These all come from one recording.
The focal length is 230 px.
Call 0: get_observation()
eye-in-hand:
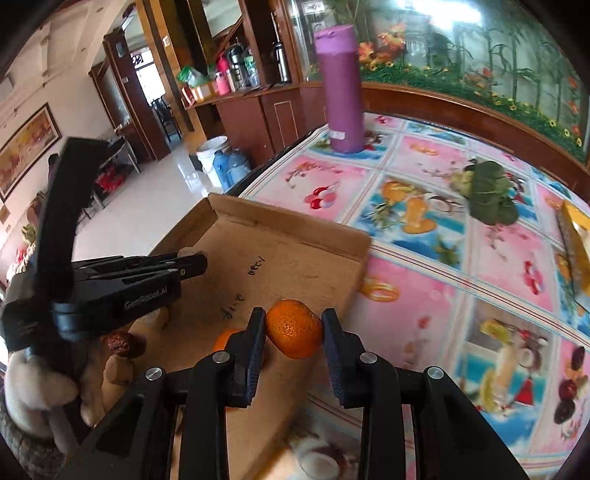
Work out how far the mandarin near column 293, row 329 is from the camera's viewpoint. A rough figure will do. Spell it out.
Eleven centimetres
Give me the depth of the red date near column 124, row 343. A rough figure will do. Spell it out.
Seventeen centimetres
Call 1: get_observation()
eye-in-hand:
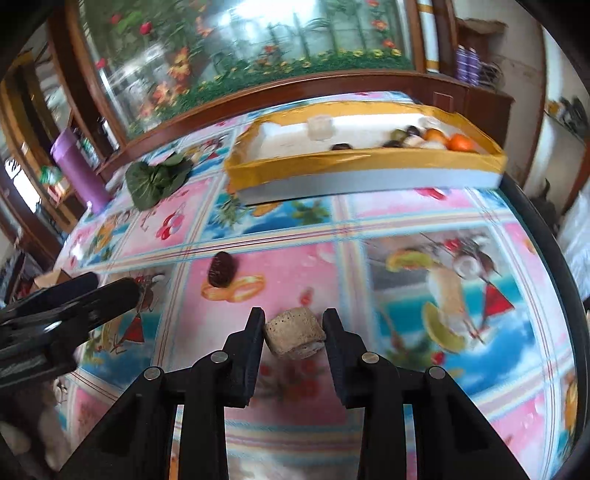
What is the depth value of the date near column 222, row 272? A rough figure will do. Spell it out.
Sixteen centimetres
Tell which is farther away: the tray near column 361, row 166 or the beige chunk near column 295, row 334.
The tray
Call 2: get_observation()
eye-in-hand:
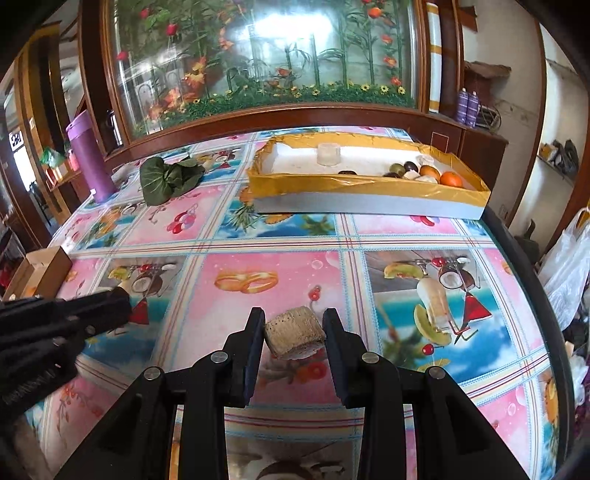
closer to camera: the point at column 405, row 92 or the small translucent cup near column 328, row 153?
The small translucent cup near column 328, row 153
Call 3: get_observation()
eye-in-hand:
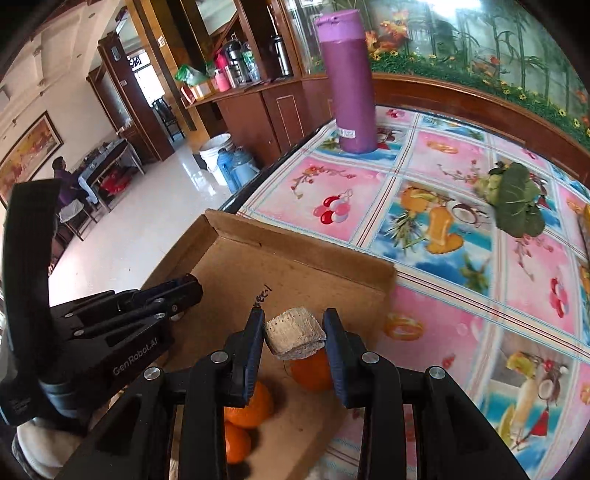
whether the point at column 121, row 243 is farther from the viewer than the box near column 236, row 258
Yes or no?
Yes
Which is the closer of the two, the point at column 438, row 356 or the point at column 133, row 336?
The point at column 133, row 336
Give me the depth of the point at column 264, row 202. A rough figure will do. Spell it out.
Twenty-eight centimetres
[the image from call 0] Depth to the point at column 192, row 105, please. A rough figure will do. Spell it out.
One hundred thirty-eight centimetres
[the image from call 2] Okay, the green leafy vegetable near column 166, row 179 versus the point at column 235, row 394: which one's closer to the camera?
The point at column 235, row 394
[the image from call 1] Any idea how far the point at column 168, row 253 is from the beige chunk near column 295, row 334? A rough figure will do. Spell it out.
Seventeen centimetres
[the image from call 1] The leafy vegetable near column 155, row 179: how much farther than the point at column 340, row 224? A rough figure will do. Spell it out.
Eleven centimetres
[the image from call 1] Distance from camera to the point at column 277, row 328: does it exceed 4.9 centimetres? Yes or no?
Yes
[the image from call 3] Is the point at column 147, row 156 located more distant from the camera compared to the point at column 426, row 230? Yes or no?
Yes
